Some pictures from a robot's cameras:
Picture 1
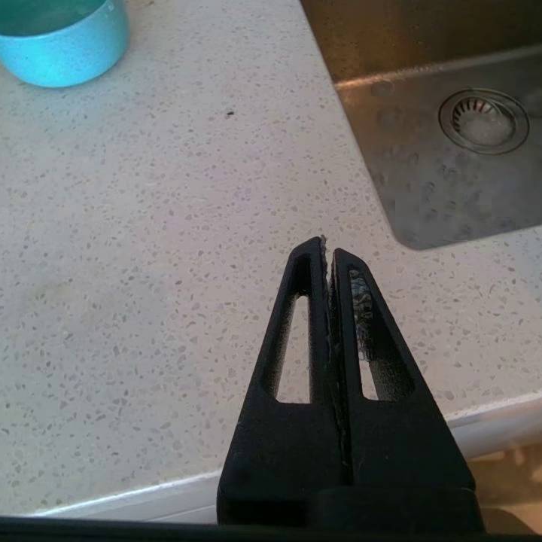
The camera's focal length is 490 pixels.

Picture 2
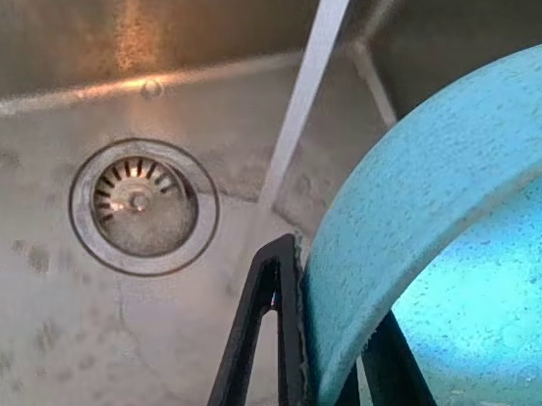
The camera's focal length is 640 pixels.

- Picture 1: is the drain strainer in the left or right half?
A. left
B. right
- B. right
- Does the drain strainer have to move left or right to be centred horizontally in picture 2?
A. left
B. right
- B. right
